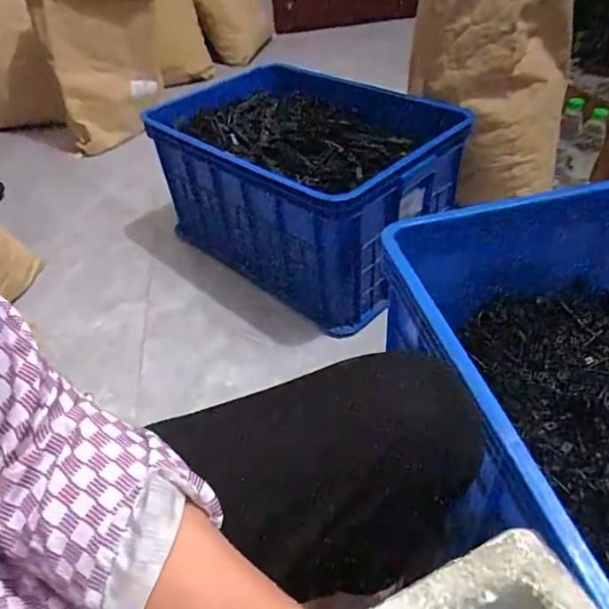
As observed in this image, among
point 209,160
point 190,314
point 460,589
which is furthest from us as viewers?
point 190,314

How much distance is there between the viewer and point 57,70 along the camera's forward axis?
140.6 centimetres

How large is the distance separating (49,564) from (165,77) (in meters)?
1.783

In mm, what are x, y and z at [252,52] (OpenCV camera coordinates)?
(-192, -931, 1825)

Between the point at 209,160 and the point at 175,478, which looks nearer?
the point at 175,478

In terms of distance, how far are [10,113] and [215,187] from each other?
107.6 centimetres

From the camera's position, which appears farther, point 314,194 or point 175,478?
point 314,194

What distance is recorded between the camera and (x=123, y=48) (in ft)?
4.741

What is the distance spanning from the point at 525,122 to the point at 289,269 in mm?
622

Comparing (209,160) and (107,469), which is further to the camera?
(209,160)

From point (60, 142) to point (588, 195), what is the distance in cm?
154.4

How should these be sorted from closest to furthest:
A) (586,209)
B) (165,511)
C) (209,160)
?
1. (165,511)
2. (586,209)
3. (209,160)

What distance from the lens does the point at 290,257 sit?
931mm

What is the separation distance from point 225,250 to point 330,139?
31.6cm

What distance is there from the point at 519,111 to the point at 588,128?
174 millimetres

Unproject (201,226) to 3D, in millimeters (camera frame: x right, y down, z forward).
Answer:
(-219, -166, 1055)

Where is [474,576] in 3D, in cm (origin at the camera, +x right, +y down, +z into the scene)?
(10.9, 17.4, 31.6)

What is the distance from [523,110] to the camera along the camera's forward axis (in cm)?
105.4

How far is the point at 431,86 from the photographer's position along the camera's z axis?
104.7 centimetres

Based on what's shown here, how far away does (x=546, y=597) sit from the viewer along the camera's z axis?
305mm

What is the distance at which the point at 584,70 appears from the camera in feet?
3.385

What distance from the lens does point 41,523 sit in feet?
0.861

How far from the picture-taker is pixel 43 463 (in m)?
0.277
